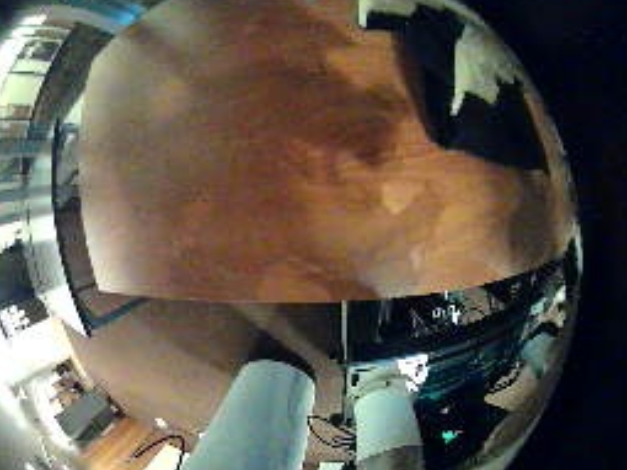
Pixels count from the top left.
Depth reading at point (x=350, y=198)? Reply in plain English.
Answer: The camera sees point (x=350, y=198) at a depth of 16.8 cm.
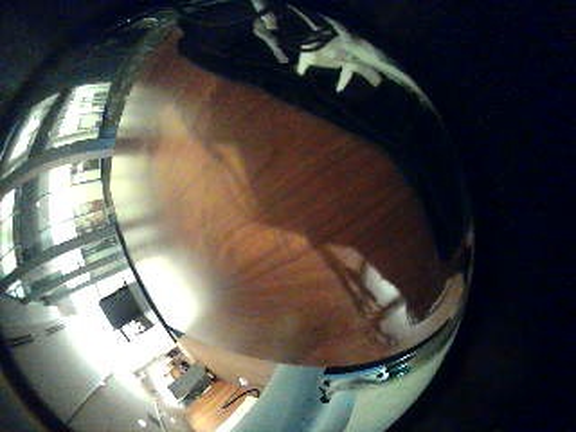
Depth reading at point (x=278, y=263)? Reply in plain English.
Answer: The camera sees point (x=278, y=263) at a depth of 8.4 cm.
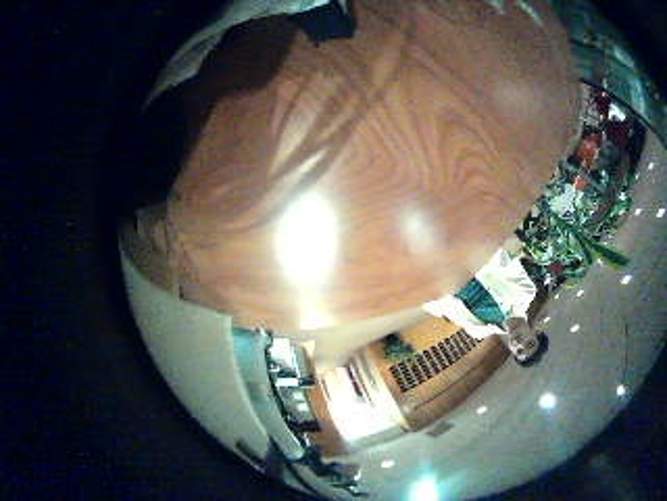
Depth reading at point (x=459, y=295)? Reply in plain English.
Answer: The camera sees point (x=459, y=295) at a depth of 72.8 cm.
